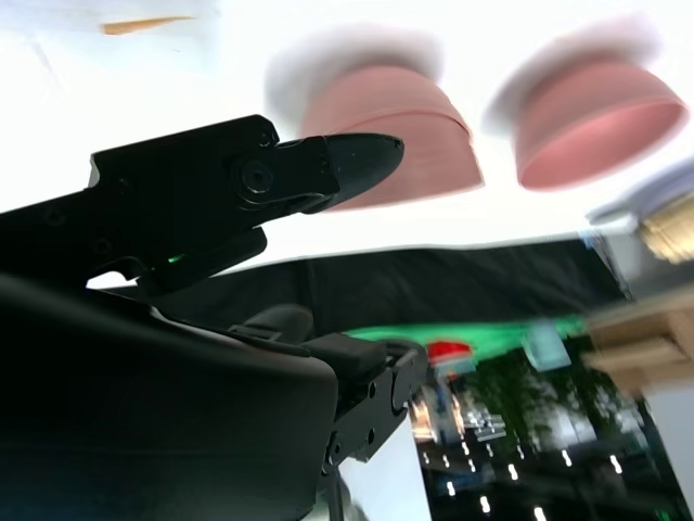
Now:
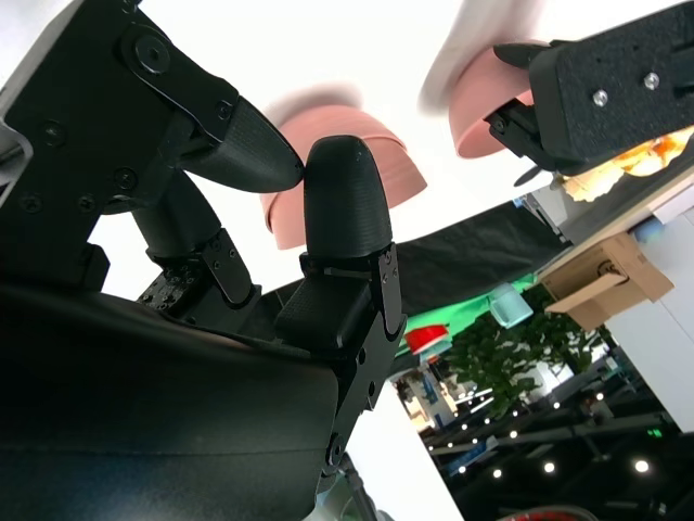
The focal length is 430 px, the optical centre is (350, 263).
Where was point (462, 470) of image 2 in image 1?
[451, 493]
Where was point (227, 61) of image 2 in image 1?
out of view
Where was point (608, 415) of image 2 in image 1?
[622, 491]
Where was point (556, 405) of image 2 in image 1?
[568, 463]
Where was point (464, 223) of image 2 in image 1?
[522, 248]
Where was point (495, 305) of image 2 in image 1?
[530, 343]
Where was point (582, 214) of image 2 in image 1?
[659, 276]
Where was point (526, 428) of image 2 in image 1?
[528, 470]
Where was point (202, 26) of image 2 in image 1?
out of view
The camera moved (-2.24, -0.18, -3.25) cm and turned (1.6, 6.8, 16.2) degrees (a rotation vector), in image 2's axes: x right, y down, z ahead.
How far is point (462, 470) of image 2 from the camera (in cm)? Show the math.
In image 1: (451, 493)
Lens distortion: small
With the camera's turn undone = (451, 493) rotated by (-1.6, -6.8, -16.2) degrees = (460, 472)
Disparity in x = 460 − 462 = -2 px, too small to triangulate
Depth by eye ≈ 488.9 cm
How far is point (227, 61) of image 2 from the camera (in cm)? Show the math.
In image 1: out of view, so can't triangulate
Depth by eye ≈ 23.6 cm
